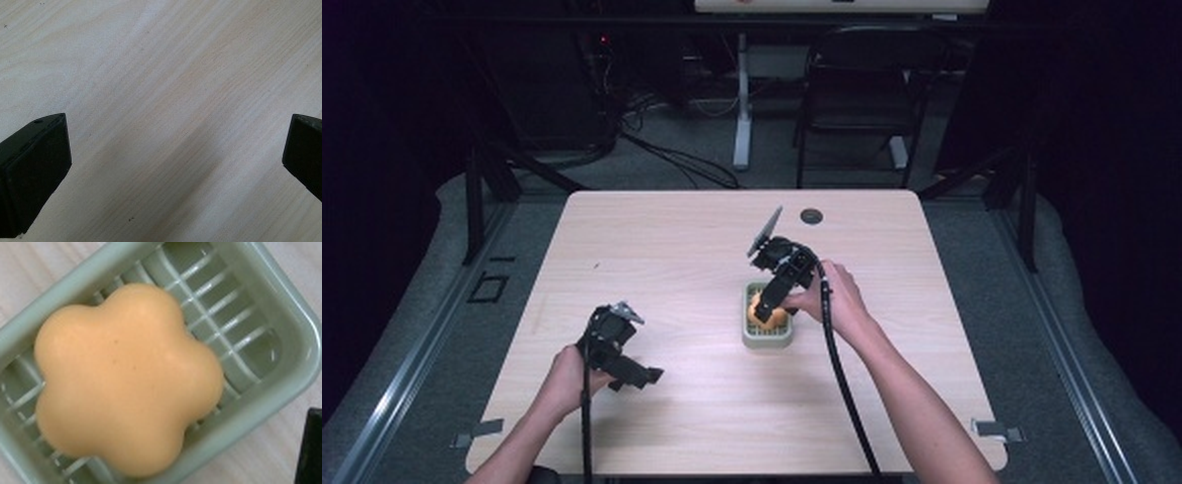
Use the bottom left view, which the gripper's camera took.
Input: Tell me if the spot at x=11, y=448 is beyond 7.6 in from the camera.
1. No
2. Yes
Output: 1. No
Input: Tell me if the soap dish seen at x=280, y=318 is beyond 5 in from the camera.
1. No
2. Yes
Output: 2. Yes
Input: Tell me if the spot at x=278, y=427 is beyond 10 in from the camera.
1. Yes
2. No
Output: 2. No
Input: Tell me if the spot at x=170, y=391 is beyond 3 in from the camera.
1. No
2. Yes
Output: 2. Yes
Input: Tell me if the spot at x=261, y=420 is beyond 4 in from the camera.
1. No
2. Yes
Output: 2. Yes
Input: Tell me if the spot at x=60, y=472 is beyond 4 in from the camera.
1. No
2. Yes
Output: 2. Yes
